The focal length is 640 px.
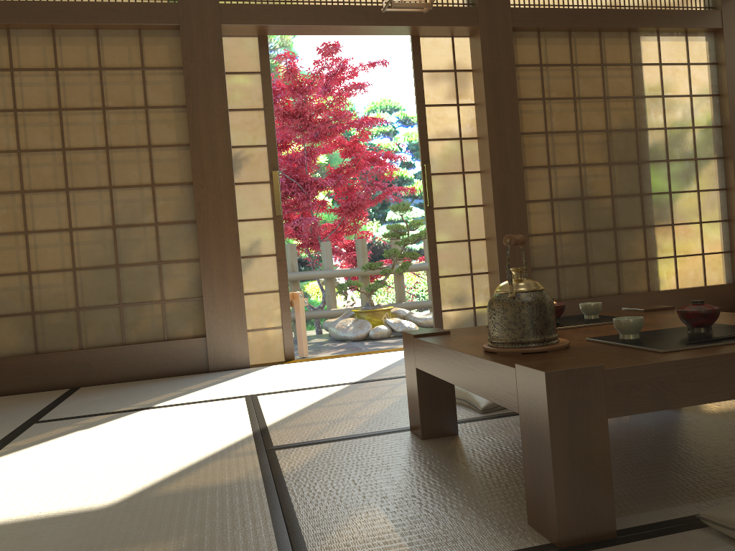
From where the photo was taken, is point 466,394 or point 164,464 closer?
point 164,464

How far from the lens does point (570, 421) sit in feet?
4.12

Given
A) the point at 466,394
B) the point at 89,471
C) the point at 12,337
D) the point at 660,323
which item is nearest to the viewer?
the point at 660,323

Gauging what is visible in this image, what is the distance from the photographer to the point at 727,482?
1.52 m

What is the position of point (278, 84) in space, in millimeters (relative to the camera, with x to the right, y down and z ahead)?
(-973, -2099, 6986)

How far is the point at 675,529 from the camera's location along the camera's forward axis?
1294 millimetres

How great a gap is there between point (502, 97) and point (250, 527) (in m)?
3.78

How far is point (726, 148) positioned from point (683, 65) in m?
0.74

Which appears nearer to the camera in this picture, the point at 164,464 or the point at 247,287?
the point at 164,464

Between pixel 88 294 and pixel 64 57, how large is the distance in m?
1.49

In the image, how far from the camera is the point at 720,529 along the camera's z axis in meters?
1.24

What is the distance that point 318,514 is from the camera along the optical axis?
1.53 metres

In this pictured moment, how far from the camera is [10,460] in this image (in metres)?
2.27

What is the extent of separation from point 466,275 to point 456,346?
116 inches

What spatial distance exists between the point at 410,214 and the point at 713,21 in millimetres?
6394

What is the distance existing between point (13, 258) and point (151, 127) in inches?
46.0

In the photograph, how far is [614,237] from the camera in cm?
484

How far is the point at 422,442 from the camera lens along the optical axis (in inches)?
81.6

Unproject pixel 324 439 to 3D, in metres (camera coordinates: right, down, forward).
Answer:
(-0.15, 0.57, 2.21)

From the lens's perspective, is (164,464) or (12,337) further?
(12,337)

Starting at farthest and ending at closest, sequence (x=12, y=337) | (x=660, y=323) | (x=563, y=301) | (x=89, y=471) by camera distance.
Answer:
(x=563, y=301) > (x=12, y=337) > (x=89, y=471) > (x=660, y=323)

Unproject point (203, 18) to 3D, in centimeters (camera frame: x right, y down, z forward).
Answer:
(-105, -165, 408)

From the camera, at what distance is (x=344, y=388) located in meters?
3.12
